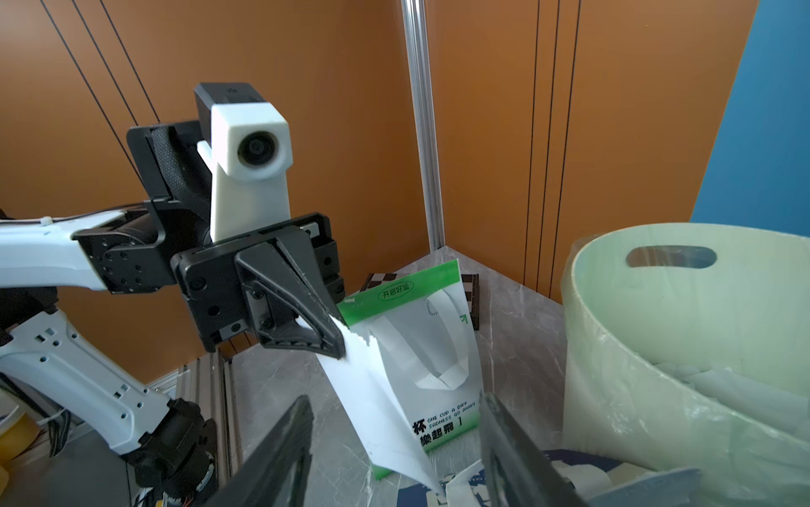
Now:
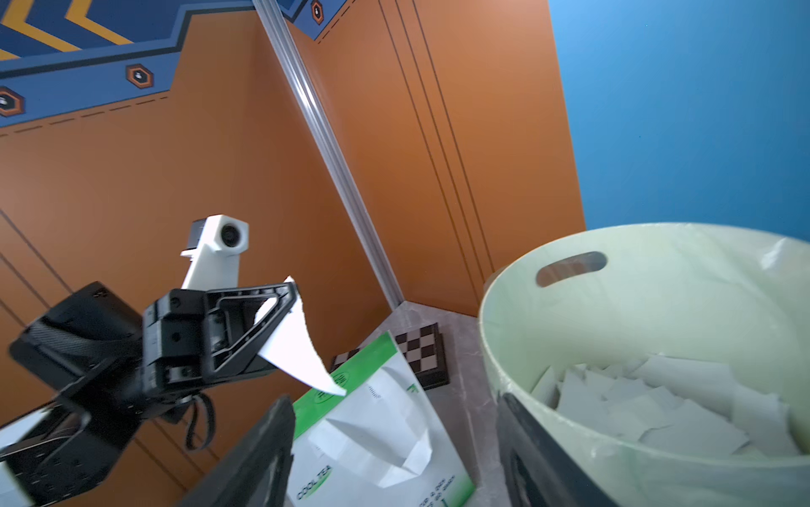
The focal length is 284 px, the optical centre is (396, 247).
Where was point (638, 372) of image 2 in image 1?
[693, 378]
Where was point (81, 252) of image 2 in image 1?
[177, 100]
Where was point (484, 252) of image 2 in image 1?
[554, 216]
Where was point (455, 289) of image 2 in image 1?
[504, 248]
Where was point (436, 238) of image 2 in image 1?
[504, 192]
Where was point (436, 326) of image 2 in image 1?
[476, 277]
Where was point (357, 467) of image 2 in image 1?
[403, 364]
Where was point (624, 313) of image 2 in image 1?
[706, 318]
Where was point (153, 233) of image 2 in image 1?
hidden
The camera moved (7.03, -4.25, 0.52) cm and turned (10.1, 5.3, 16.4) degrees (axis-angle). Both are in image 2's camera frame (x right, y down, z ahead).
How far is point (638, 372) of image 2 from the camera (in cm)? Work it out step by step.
Same point in image 1: (693, 378)
Lens distortion: small, but non-square pixels can throw off triangulation
Depth by eye ≈ 38.8 cm
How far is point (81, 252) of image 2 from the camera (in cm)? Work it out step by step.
Same point in image 1: (177, 100)
Lens distortion: small, but non-square pixels can throw off triangulation
Depth by eye ≈ 53.3 cm
